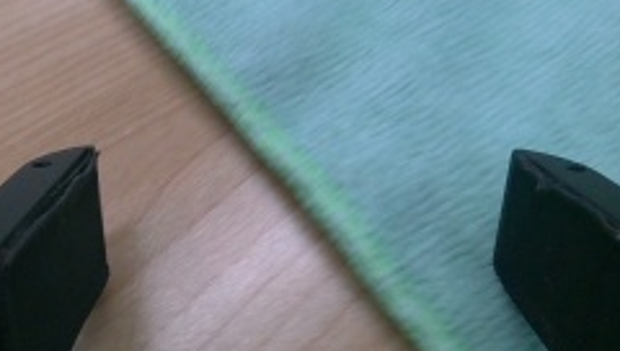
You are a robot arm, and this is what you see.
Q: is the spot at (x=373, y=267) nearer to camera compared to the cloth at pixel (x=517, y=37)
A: Yes.
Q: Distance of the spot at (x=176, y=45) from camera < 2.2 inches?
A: No.
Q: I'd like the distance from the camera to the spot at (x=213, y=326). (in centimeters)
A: Approx. 10 centimeters.
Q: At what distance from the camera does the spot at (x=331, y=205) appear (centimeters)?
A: Approx. 11 centimeters.
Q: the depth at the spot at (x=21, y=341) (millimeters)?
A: Approx. 64 millimeters.
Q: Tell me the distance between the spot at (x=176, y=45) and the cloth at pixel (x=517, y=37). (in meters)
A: Approx. 0.08 meters.
